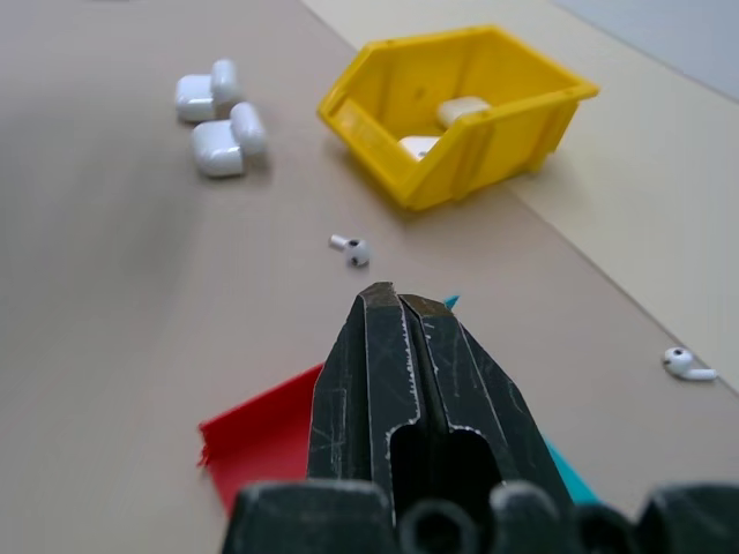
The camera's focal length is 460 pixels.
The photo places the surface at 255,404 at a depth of 19.8 centimetres.
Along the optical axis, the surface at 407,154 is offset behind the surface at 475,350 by 23.0 centimetres.
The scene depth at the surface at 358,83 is 33.2 centimetres.
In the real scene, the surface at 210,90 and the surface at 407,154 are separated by 16.9 centimetres, point to point.
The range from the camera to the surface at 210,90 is 35.1 centimetres.
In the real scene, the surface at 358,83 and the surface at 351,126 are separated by 3.5 centimetres, point to point.
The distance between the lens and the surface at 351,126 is 32.6 centimetres.
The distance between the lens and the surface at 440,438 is 5.8 centimetres.
